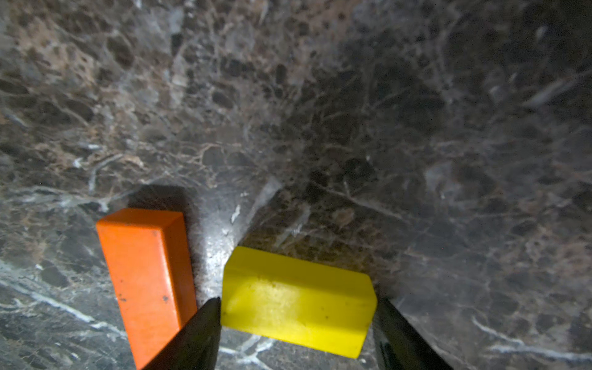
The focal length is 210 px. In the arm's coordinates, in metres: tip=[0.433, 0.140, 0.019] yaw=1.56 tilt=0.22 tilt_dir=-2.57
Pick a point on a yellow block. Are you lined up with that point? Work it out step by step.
Yellow block: pixel (294, 301)
Going straight down, the gripper lands at: (294, 308)
Gap right in the image ≈ 0.002 m
Gap up in the image ≈ 0.013 m
Image right, in the arm's axes = (cos(yaw), sin(yaw)) = (cos(1.56), sin(1.56)) = (0.011, 1.000)
Image up, in the arm's axes = (-sin(yaw), cos(yaw)) = (-1.000, 0.011)
Move = gap right · image right + gap up · image up = 0.002 · (0.011, 1.000) + 0.013 · (-1.000, 0.011) = (-0.013, 0.002) m
Target = tip + move = (0.433, 0.140) + (-0.013, 0.002) = (0.420, 0.142) m
Length of the move = √((-0.013)² + 0.002²) = 0.013 m
Lined up (within 0.02 m)? 0.013 < 0.02, so yes
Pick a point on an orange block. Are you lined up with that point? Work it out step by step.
Orange block: pixel (142, 236)
Going straight down, the gripper lands at: (294, 308)
Gap right in the image ≈ -0.058 m
Gap up in the image ≈ 0.035 m
Image right, in the arm's axes = (cos(yaw), sin(yaw)) = (cos(1.56), sin(1.56)) = (0.011, 1.000)
Image up, in the arm's axes = (-sin(yaw), cos(yaw)) = (-1.000, 0.011)
Move = gap right · image right + gap up · image up = -0.058 · (0.011, 1.000) + 0.035 · (-1.000, 0.011) = (-0.036, -0.058) m
Target = tip + move = (0.433, 0.140) + (-0.036, -0.058) = (0.397, 0.082) m
Length of the move = √((-0.036)² + (-0.058)²) = 0.068 m
Lined up (within 0.02 m)? 0.068 ≥ 0.02, so no
